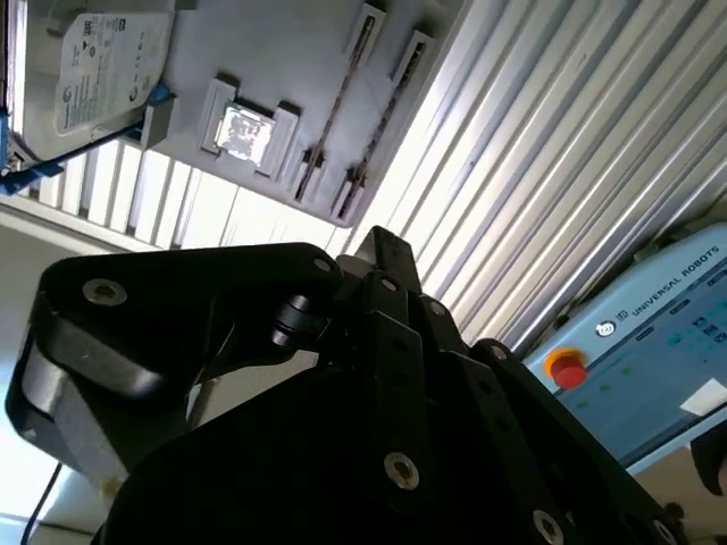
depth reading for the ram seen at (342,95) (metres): 0.322
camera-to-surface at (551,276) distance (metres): 0.407
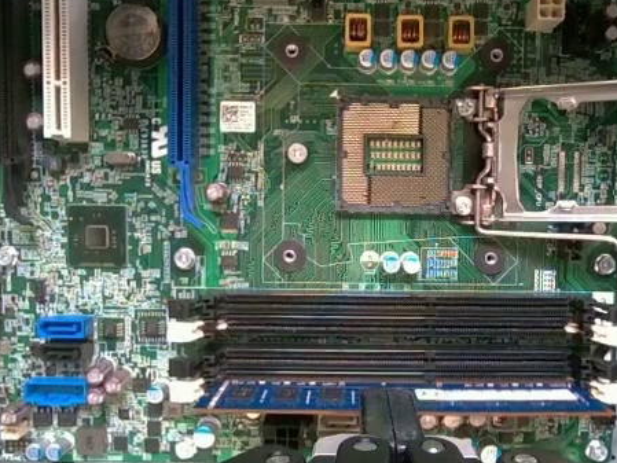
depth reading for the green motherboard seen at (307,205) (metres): 0.202
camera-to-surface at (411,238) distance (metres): 0.200
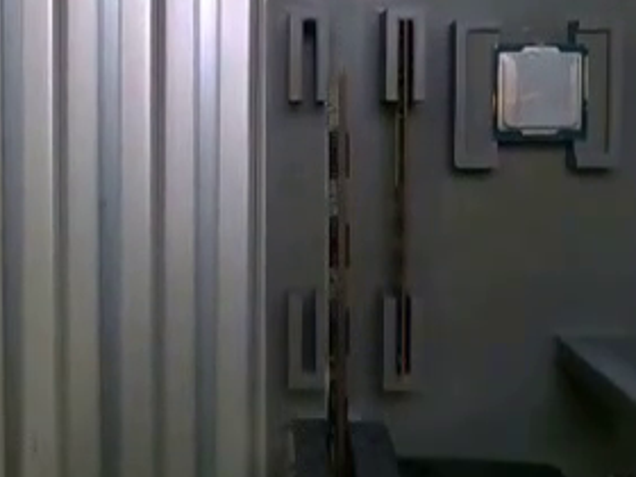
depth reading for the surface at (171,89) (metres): 0.354
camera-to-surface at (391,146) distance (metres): 0.354
